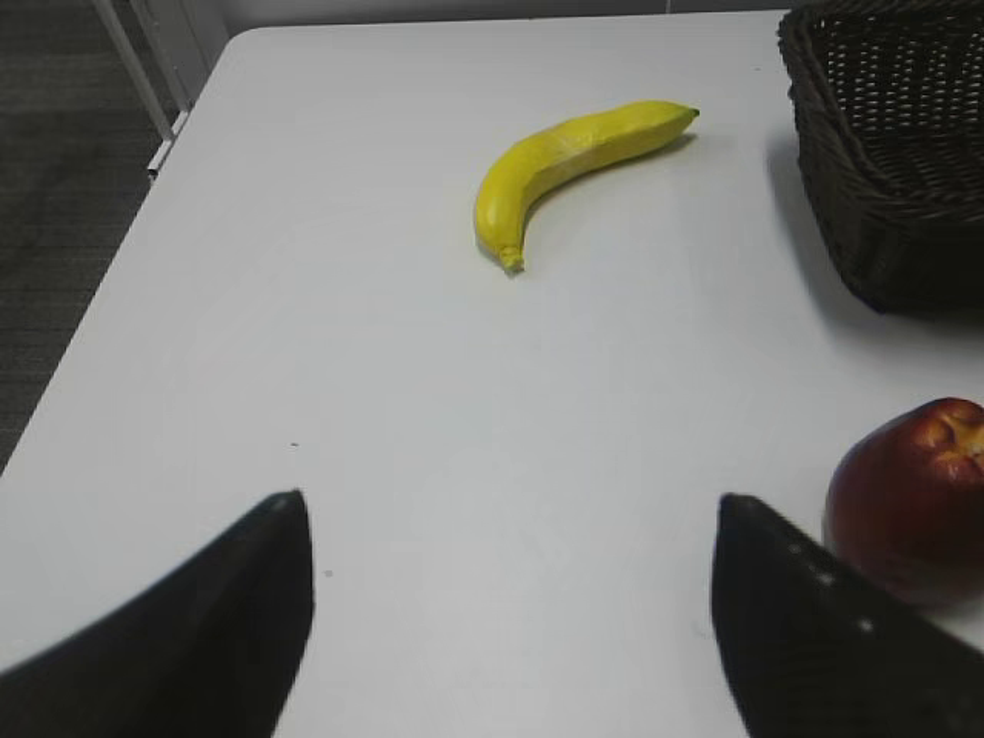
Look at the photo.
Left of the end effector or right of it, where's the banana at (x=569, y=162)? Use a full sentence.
The banana at (x=569, y=162) lies to the gripper's right.
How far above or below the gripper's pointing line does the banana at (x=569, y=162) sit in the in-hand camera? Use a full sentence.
In the gripper's own frame, the banana at (x=569, y=162)'s up/down displacement from the approach line is 0.6 centimeters up.
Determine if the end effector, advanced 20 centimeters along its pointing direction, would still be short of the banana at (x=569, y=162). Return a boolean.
True
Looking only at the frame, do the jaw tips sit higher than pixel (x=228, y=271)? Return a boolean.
False.
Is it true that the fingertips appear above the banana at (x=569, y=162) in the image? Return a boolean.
False.
